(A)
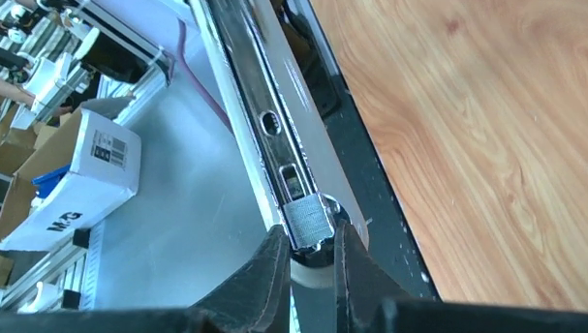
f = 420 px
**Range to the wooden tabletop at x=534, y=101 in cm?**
Its depth is about 30.1 centimeters.

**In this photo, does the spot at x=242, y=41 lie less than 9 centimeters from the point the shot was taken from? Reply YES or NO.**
NO.

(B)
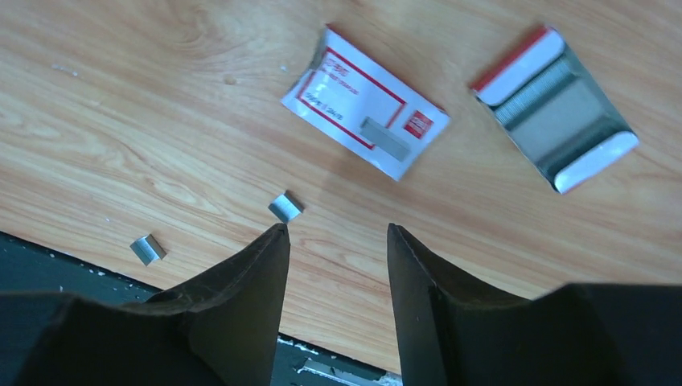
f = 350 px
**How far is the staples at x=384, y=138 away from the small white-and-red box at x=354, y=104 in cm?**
They're about 2.1 centimeters apart.

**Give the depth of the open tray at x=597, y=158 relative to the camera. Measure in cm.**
Its depth is about 15.7 centimeters.

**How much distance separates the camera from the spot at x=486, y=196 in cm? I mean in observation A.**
29.3 centimeters or so.

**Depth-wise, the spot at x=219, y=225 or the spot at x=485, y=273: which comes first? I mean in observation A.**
The spot at x=485, y=273 is in front.

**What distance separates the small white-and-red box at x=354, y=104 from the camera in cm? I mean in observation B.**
The depth is 15.4 centimeters.

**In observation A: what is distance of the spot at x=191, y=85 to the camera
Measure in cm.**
70.7 centimeters.

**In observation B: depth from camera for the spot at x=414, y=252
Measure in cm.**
About 10.5 centimeters.

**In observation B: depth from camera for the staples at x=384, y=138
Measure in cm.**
15.9 centimeters from the camera.

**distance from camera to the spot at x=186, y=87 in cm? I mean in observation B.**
It's roughly 16.9 centimeters from the lens.

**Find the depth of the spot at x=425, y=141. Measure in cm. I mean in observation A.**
The spot at x=425, y=141 sits about 34.9 centimeters away.

